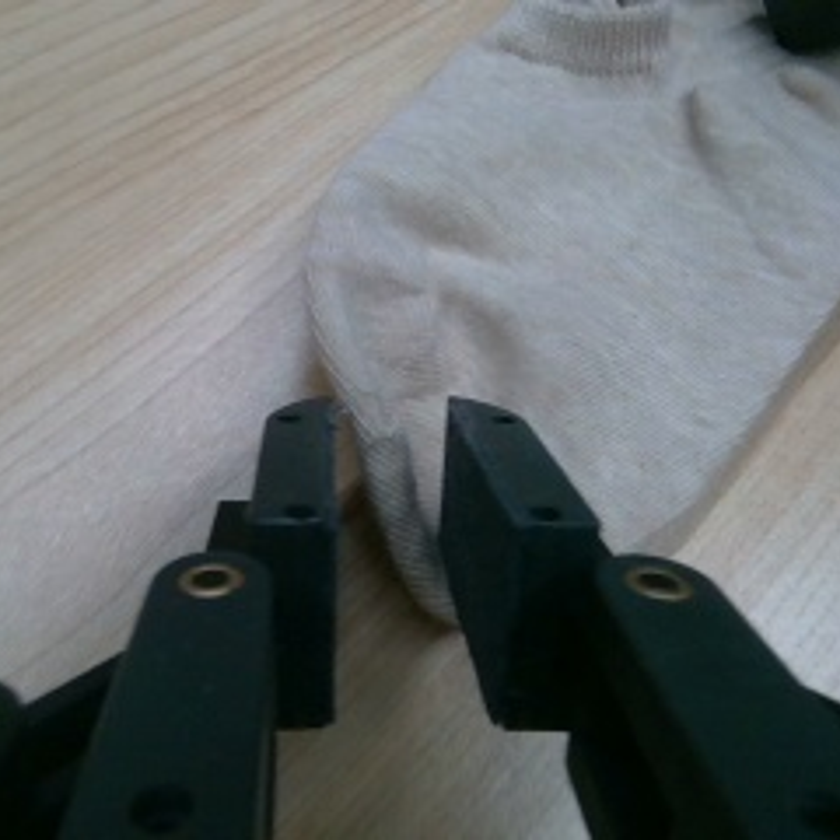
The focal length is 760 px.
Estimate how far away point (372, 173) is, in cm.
13.8
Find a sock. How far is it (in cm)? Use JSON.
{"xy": [600, 229], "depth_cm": 14.6}
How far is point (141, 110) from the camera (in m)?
0.156
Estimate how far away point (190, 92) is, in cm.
16.0
